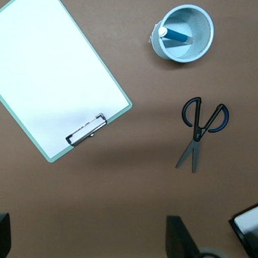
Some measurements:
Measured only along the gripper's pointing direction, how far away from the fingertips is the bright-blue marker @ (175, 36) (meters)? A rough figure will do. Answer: Close to 0.31 m.
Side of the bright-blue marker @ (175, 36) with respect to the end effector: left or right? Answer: That's right.
